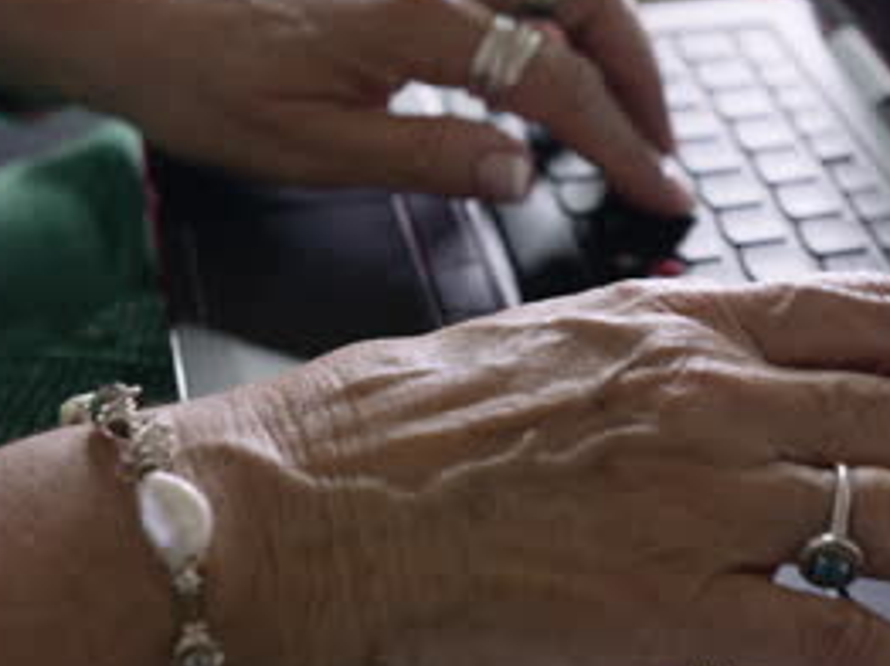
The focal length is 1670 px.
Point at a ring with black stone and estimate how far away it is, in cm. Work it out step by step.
Position in the image: (833, 545)
Edge pixels: (827, 586), (847, 467)
Size in pixels = √((847 − 827)² + (586 − 467)²) = 121 px
True size ≈ 2.3 cm
Depth = focal length × true size / size in pixels = 1670 × 2.3 / 121 = 31.7 cm
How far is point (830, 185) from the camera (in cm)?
42.8
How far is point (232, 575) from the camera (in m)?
0.31
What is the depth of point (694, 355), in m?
0.33
